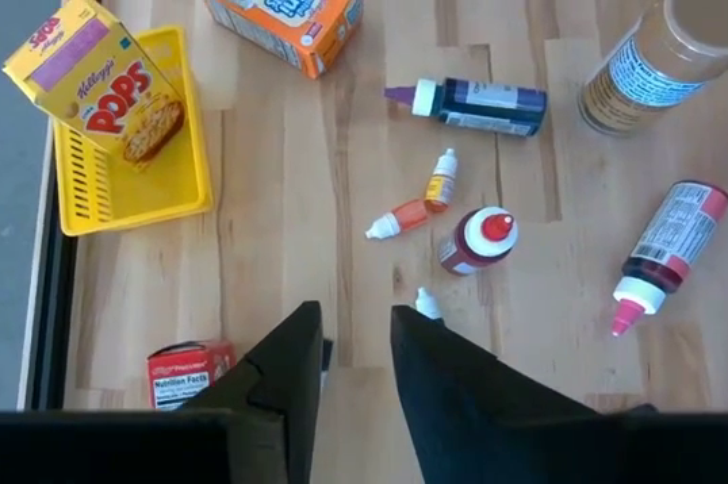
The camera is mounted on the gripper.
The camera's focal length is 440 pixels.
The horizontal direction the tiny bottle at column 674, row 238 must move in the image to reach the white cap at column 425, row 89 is left.
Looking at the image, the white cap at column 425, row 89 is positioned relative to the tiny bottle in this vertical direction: up.
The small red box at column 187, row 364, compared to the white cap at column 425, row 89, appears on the left side in the image.
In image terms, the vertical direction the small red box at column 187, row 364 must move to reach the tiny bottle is up.
